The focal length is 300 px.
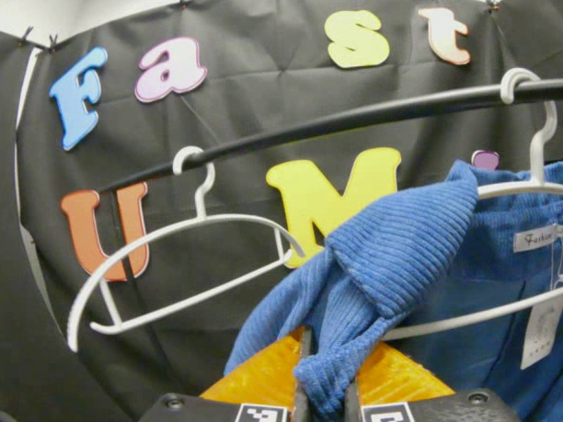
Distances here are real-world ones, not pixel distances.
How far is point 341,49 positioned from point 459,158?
47.4 centimetres

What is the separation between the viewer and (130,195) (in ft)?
2.258

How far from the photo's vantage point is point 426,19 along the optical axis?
2.089 ft

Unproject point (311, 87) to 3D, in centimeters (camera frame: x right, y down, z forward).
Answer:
(6.7, -35.1, 67.6)

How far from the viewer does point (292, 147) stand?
2.237ft

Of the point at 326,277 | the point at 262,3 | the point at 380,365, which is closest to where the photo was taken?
the point at 380,365

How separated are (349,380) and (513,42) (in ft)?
3.784

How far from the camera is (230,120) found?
0.695 m

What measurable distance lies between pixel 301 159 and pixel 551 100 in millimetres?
584

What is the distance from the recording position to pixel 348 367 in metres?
0.092

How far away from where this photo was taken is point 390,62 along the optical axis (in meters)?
0.665

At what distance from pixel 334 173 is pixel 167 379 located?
0.868m

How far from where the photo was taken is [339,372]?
0.296ft

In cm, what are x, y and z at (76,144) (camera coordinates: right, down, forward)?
(-60.1, -20.4, 67.8)

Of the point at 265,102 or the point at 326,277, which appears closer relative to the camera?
the point at 326,277

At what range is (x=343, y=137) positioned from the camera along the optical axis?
67.8 centimetres

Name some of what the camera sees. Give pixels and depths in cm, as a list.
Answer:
- curved black metal rail (384, 109): 18.2 cm
